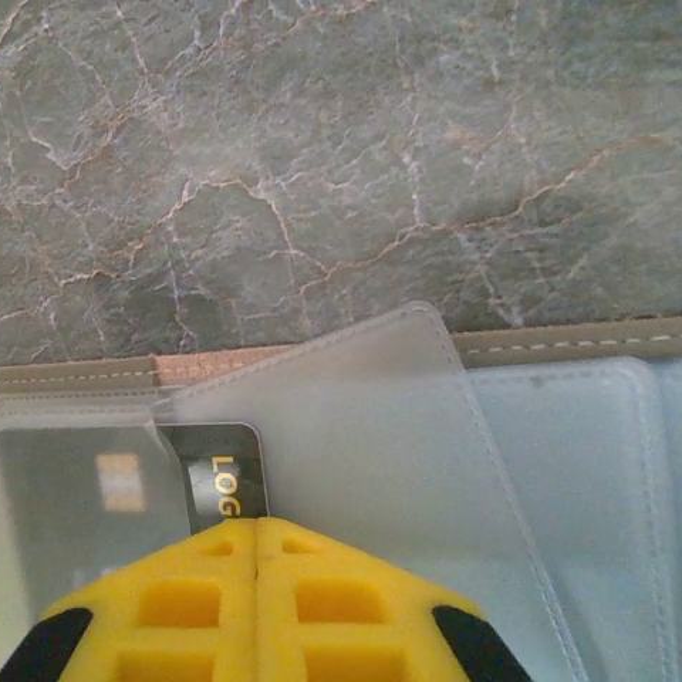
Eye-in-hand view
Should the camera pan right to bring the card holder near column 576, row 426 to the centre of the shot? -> Yes.
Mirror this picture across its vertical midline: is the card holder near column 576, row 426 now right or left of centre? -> Left.
